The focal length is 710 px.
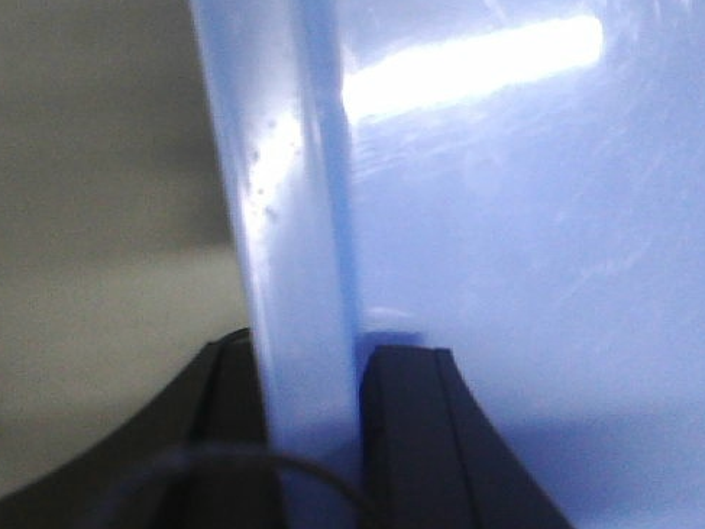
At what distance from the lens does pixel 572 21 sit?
11.8cm

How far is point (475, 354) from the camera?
129mm

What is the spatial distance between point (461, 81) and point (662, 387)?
68 millimetres

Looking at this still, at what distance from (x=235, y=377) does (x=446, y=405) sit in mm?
29

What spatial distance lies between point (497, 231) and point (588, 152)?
0.066ft

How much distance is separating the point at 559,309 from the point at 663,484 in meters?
0.04

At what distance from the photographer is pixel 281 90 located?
0.09 metres

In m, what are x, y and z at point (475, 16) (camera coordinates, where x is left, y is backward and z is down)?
(-0.019, -0.113, -0.039)

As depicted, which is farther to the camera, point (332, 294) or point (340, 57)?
point (340, 57)

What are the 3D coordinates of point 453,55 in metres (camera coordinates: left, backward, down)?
(-0.016, -0.115, -0.033)

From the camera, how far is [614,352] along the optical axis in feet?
0.44

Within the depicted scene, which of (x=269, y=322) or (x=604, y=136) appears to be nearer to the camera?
(x=269, y=322)

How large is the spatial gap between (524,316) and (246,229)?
0.06 m

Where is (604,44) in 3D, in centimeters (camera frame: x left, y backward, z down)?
(-4.2, -12.1, -3.7)

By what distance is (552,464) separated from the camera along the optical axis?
13.9 centimetres

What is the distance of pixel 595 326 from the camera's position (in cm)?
13.2

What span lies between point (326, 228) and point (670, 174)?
0.07 meters

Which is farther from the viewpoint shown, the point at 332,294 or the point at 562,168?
the point at 562,168

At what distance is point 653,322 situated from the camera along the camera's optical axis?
0.14m

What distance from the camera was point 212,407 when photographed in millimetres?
93

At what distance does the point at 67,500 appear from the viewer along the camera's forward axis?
71 millimetres
